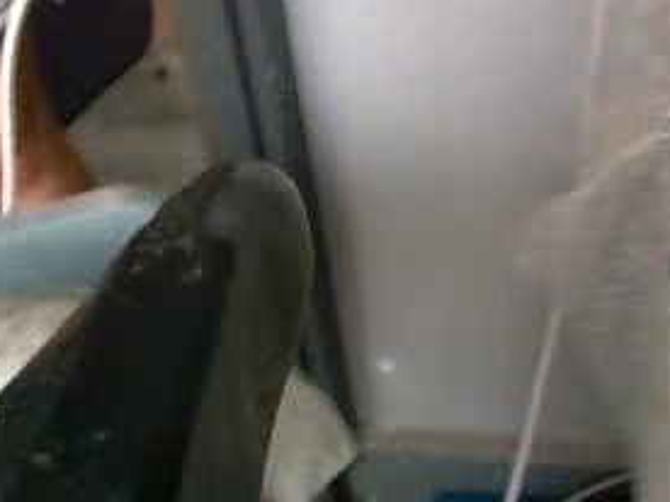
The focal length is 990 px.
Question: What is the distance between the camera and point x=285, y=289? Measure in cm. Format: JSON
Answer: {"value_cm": 9.7}

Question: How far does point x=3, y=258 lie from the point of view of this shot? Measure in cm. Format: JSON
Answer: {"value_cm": 51.8}

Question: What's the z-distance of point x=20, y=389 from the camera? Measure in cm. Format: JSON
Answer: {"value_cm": 6.9}

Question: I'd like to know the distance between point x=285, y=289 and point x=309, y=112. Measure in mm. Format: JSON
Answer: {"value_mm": 815}

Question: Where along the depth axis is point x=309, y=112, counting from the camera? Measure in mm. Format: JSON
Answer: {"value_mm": 901}

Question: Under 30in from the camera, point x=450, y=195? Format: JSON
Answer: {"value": false}

